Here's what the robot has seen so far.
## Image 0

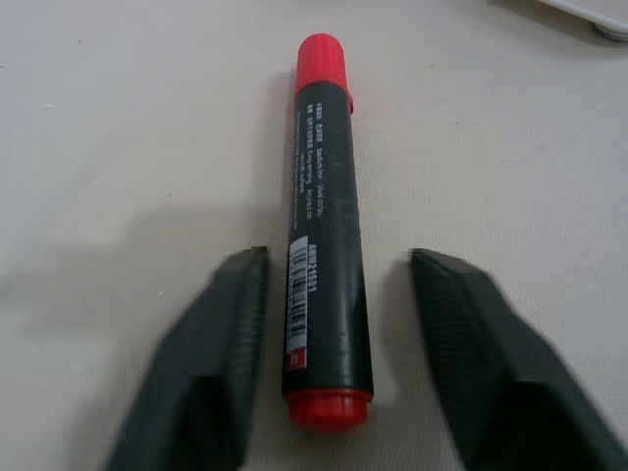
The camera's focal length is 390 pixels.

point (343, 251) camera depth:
9.0 centimeters.
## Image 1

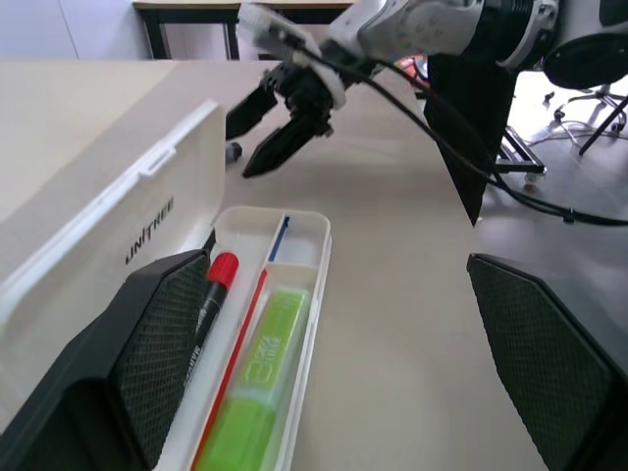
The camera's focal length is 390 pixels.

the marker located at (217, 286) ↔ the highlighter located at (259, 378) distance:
7.0 centimeters.
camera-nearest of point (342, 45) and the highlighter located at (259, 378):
The highlighter located at (259, 378).
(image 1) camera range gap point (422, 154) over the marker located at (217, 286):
16.8 centimeters.
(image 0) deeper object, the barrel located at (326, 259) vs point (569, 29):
Point (569, 29).
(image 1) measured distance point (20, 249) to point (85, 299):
17.6 centimeters.
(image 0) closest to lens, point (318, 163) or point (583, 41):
Point (318, 163).
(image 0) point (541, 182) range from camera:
11.8 centimeters.
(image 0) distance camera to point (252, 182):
12.0 centimeters.
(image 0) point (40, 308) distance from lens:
9.8 centimeters.
